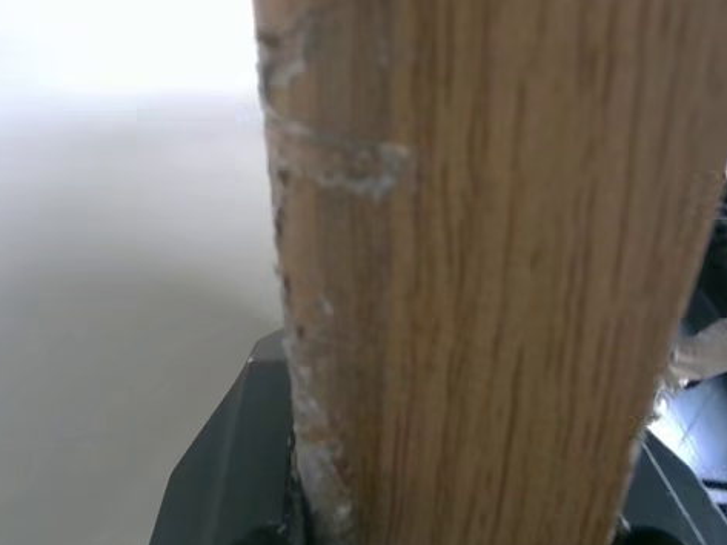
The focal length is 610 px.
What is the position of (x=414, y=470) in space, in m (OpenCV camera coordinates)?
(0.005, 0.018, 0.056)

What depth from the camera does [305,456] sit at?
0.06 meters

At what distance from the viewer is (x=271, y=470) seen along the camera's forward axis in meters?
0.06

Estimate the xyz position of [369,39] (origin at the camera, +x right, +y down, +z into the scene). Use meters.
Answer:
(0.000, -0.019, 0.049)

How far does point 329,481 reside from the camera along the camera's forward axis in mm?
57

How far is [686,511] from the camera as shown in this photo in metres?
0.06

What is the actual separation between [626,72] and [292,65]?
0.03 meters

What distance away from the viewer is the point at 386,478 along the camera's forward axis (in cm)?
5.6

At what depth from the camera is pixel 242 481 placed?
2.35 inches

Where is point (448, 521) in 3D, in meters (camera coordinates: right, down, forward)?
(0.008, 0.024, 0.057)

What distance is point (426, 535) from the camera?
0.06 m

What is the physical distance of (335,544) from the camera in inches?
2.36

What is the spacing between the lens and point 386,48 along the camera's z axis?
4.9 centimetres
